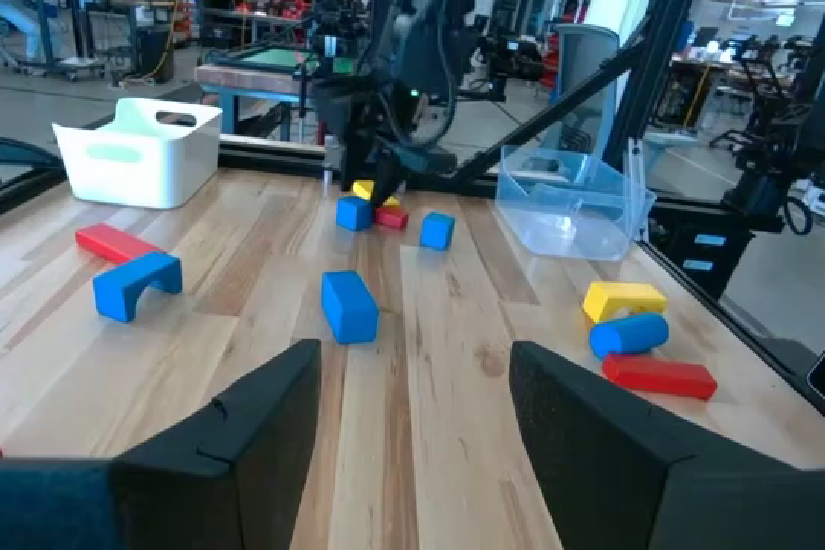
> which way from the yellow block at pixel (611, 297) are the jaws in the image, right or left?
Left
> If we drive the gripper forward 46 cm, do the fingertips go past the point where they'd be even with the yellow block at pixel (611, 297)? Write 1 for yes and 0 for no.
1
